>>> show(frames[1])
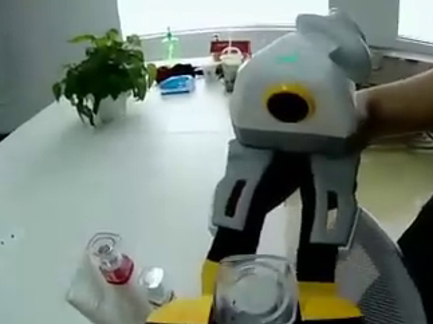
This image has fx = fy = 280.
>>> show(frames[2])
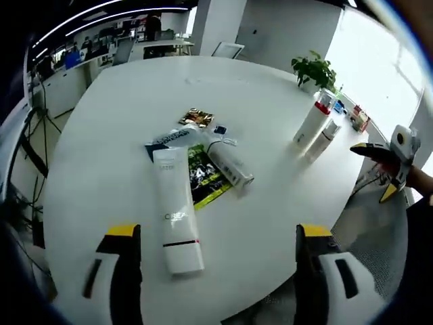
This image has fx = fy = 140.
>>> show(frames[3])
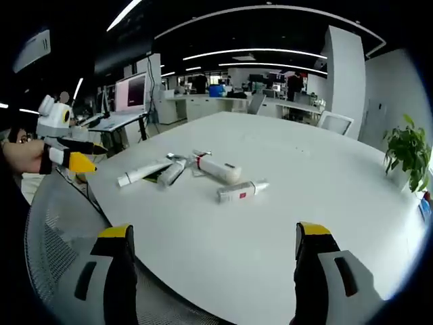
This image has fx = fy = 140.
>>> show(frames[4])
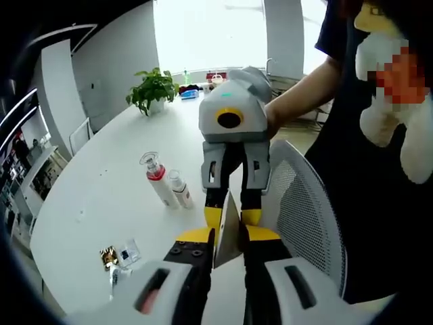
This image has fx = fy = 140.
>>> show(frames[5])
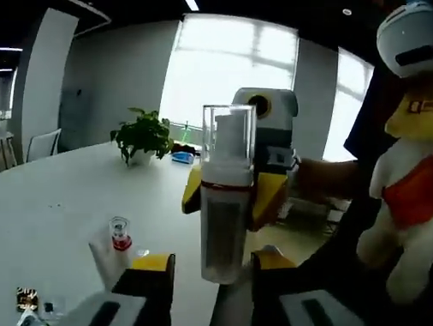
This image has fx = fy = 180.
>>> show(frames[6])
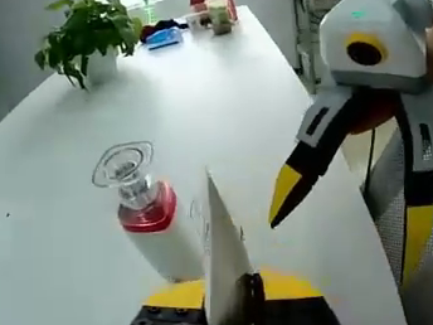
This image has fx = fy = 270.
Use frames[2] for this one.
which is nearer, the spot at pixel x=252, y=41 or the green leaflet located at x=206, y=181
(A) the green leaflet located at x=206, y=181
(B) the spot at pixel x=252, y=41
A

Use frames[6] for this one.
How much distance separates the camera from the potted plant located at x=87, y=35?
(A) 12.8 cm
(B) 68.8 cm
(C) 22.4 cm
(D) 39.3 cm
B

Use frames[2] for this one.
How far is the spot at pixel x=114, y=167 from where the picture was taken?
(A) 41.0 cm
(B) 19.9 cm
B

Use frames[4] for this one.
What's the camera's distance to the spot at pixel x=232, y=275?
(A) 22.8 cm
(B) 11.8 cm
A

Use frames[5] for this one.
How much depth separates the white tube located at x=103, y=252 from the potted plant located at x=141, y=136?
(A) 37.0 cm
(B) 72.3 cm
B

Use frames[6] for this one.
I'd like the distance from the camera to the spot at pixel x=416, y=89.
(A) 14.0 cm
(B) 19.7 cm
A

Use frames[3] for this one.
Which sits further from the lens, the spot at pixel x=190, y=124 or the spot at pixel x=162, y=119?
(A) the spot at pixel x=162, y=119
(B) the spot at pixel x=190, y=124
A

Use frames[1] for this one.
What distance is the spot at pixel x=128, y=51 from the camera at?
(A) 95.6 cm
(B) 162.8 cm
A

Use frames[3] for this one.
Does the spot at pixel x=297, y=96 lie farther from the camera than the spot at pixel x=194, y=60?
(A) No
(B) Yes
A

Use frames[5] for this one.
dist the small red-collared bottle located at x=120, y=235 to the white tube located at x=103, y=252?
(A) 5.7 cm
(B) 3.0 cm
A

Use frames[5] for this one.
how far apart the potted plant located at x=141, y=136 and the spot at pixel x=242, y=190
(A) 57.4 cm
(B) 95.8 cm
B

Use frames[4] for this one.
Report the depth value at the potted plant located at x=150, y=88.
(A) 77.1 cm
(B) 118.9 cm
A

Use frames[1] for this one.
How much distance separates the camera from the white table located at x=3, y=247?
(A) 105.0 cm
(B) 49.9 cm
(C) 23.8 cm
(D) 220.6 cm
B

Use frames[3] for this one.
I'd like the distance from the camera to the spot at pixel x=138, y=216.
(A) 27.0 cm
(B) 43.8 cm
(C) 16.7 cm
A

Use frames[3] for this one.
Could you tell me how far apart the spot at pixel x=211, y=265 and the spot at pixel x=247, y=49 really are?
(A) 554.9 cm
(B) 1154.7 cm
A

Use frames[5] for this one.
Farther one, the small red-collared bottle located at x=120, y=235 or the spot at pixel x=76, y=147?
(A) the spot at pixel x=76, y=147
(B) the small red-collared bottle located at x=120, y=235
A

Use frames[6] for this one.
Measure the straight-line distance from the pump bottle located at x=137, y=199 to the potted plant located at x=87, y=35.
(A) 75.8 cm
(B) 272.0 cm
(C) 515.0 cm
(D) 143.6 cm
A

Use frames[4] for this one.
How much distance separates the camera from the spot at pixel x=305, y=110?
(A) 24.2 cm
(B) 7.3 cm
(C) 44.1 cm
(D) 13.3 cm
A

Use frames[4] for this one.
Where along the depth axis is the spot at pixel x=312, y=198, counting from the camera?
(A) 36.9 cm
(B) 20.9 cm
B

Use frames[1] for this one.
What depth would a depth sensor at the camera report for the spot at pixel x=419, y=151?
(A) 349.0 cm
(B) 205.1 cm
B

